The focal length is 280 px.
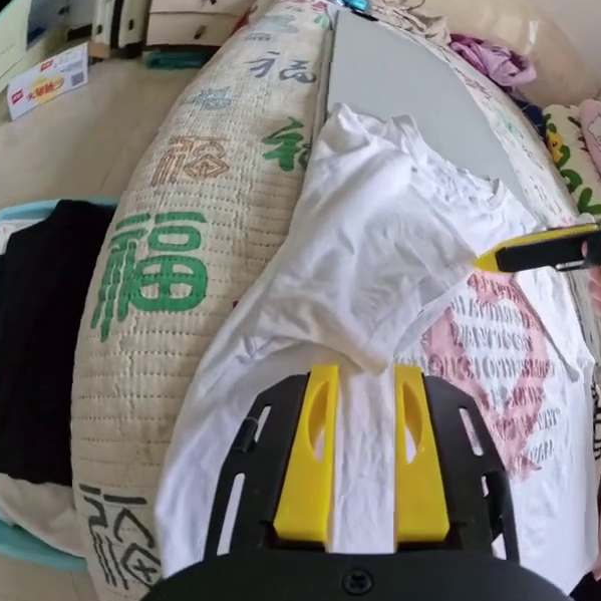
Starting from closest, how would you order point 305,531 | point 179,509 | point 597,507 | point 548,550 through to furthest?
1. point 305,531
2. point 179,509
3. point 548,550
4. point 597,507

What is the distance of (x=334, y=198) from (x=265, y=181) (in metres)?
0.057

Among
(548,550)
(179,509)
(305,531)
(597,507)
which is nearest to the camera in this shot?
(305,531)

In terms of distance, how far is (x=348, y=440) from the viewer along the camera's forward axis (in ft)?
0.470

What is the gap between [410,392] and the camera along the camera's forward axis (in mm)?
92

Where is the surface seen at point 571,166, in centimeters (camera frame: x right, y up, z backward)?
(98.0, 60.6, -70.4)

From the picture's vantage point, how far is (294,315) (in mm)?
172

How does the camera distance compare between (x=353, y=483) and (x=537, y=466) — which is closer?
(x=353, y=483)

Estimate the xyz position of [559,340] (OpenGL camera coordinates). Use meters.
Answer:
(0.325, -0.035, -0.255)

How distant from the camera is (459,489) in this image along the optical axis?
53 millimetres

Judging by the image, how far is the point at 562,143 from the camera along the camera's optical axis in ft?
2.416

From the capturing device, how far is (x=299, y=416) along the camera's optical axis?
0.291 feet

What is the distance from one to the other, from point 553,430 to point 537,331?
0.382 ft

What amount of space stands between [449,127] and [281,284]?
1.363 ft

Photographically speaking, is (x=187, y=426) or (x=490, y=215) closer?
(x=187, y=426)

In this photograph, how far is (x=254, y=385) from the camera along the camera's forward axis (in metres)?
0.155

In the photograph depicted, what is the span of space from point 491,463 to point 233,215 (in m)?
0.206

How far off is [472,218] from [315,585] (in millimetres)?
339

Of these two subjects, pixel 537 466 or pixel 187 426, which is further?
pixel 537 466

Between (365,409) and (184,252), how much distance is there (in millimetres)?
150

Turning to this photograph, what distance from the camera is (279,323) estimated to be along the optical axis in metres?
0.168

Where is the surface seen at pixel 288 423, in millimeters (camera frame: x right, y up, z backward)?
(-5, -39, -86)

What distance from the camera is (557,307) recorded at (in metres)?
0.280
